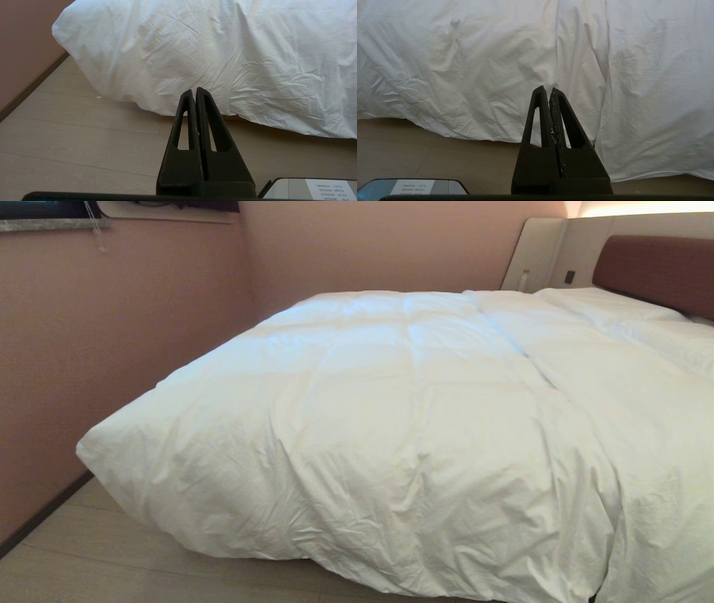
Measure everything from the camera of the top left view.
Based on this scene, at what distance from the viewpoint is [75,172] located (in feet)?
2.526

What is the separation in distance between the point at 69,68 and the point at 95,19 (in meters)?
0.875

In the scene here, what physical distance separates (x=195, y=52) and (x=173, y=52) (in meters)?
0.067

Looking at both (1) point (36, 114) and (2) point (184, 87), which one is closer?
(2) point (184, 87)

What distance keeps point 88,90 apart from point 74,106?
0.134m

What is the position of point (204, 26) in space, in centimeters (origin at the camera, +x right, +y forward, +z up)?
(6.9, 52.1, 21.5)

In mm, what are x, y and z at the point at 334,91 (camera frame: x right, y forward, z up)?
(426, 500, 29)

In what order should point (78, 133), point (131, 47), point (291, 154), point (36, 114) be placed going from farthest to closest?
point (36, 114)
point (78, 133)
point (291, 154)
point (131, 47)

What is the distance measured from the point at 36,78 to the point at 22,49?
0.614 feet

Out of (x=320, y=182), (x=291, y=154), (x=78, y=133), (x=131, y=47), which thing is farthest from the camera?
(x=78, y=133)

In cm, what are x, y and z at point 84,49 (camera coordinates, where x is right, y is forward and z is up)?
(-33.2, 63.3, 18.3)

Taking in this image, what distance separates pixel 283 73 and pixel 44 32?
141.1cm

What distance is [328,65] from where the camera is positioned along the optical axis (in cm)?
47.1

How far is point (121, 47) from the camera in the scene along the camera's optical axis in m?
0.585

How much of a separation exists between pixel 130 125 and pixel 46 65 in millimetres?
804

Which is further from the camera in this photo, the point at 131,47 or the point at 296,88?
the point at 131,47

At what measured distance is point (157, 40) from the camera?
55.8 centimetres

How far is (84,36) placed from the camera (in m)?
0.610

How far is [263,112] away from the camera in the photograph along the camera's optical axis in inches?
24.16

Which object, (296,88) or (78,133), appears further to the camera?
(78,133)

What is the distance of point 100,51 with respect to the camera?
0.617 meters

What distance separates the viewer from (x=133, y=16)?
1.803 feet

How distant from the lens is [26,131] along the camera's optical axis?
93.0 centimetres
